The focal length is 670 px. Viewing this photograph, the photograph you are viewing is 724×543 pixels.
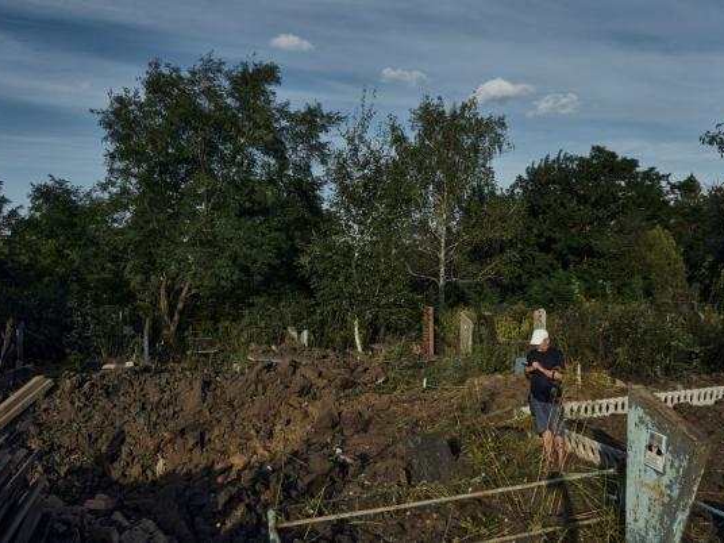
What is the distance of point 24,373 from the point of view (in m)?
12.1

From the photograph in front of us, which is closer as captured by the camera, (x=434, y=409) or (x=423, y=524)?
(x=423, y=524)

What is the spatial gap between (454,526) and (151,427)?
16.3ft

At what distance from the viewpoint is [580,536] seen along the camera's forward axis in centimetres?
532

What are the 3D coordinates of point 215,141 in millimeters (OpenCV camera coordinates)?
(-3503, -3114, 15795)

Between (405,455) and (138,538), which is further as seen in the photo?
(405,455)

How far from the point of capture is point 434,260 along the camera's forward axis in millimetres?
20110

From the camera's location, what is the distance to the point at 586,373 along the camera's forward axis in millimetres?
10381

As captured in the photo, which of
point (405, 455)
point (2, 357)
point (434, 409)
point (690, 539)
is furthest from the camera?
point (2, 357)

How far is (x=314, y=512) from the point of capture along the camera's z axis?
228 inches

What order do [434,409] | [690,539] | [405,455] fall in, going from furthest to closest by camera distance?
[434,409] > [405,455] > [690,539]

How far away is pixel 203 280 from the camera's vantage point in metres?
14.7

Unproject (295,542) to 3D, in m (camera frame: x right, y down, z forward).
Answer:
(-0.54, 2.17, 5.33)

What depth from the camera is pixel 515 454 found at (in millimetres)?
7066

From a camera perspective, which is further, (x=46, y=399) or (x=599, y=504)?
(x=46, y=399)

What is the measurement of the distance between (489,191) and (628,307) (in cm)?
937

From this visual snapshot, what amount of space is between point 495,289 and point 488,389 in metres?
14.4

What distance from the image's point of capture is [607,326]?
1117cm

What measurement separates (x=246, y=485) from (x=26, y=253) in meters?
13.2

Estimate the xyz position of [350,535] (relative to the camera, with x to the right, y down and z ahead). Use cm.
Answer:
(-10, 221, 558)

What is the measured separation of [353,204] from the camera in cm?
1471

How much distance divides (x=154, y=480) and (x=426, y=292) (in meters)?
11.6

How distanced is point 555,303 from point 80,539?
17087mm
